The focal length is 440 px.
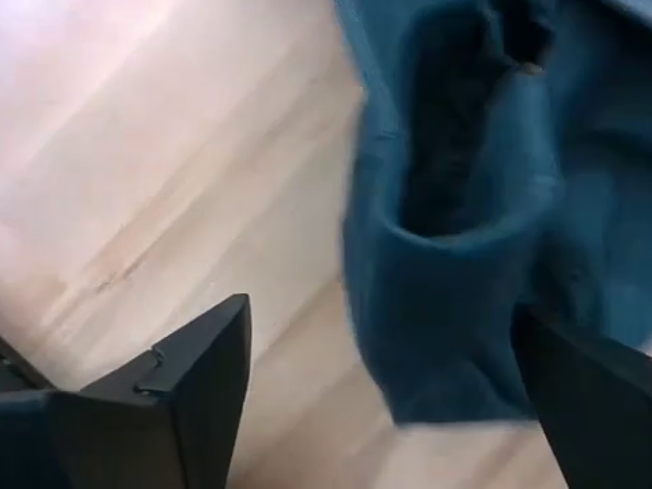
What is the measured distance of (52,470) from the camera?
4.4 centimetres

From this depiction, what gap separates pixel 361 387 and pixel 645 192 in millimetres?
139

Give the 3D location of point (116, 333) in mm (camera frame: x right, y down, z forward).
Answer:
(-88, 38, 193)

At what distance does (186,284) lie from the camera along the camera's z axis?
0.192 m

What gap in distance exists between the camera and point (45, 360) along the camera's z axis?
0.195m

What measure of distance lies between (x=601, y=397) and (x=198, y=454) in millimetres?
70

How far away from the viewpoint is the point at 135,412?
57mm

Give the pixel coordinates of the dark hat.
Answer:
[458,258]

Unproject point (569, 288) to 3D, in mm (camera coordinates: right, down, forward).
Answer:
(88, 16, 151)

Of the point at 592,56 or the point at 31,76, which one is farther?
the point at 31,76

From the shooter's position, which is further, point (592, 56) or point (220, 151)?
point (220, 151)

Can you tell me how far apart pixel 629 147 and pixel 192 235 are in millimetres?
176

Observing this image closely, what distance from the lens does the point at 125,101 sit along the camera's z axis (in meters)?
0.192

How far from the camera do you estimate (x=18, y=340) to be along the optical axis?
196 millimetres

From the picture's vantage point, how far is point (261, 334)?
0.624 ft

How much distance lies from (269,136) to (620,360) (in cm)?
15.4

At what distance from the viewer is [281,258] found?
0.189 metres

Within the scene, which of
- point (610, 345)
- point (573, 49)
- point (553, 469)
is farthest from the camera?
point (553, 469)
